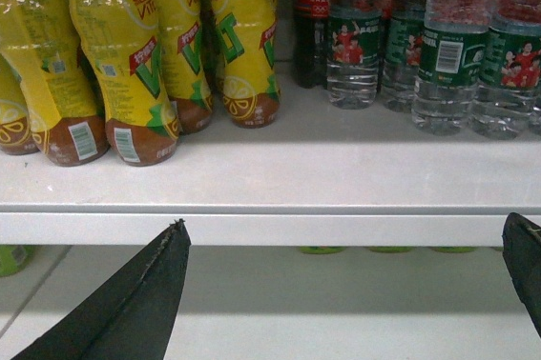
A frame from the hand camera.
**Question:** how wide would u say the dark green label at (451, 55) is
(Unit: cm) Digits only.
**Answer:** 6.0

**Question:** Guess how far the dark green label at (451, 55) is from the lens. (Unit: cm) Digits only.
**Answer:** 38.4

